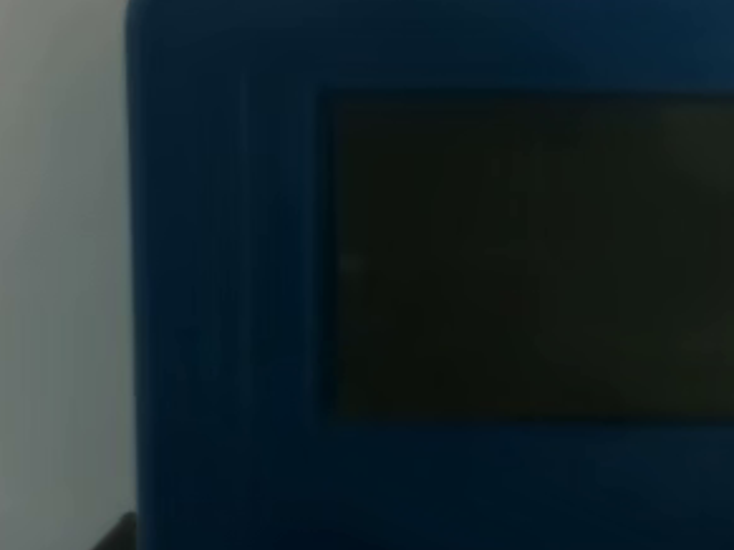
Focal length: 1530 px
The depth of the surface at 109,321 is 15.0 centimetres.
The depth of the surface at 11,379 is 15.1 centimetres.
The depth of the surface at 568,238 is 10.1 centimetres.
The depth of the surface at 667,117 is 10.0 centimetres.
